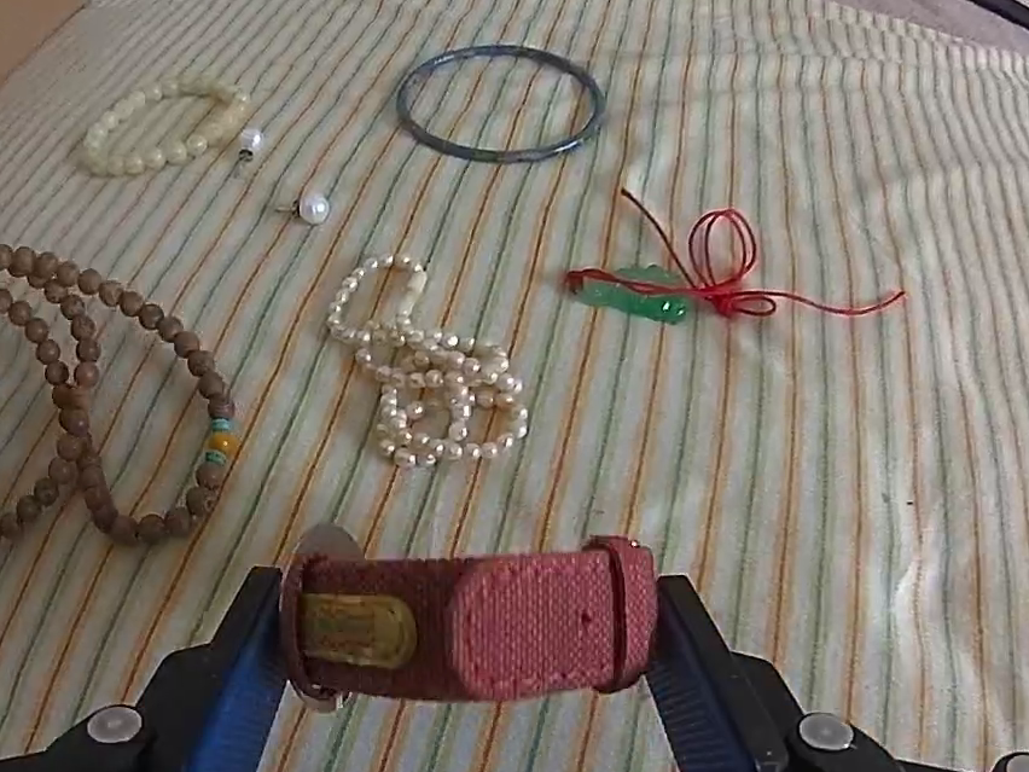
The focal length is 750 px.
Which sits closer to the camera, the red watch strap or the striped cream cloth at x=994, y=516, in this frame?
Answer:
The red watch strap
Check the length of the red watch strap. Answer in inches.
Answer:
Around 2.1 inches
